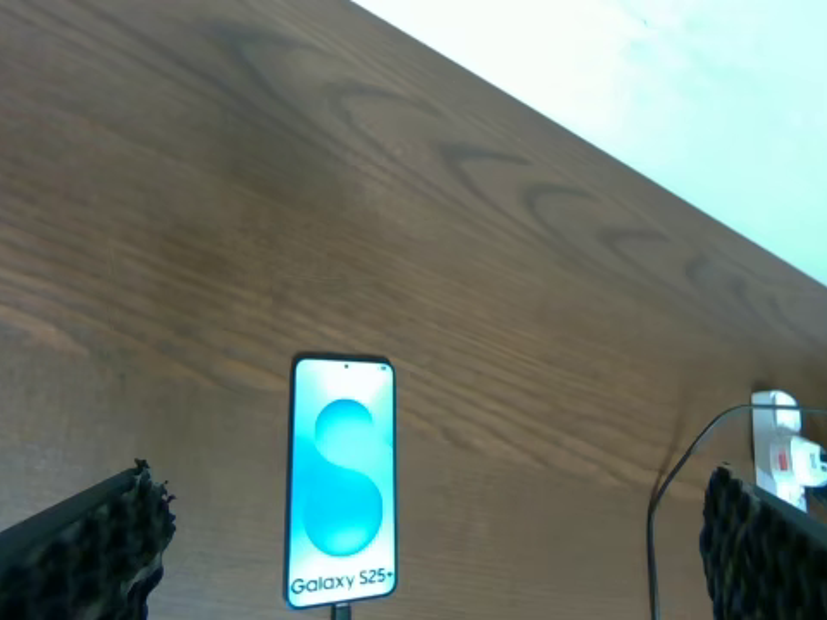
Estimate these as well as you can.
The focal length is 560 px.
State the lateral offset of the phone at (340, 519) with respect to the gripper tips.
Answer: left 7 centimetres
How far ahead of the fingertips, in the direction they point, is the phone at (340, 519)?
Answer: approximately 20 centimetres
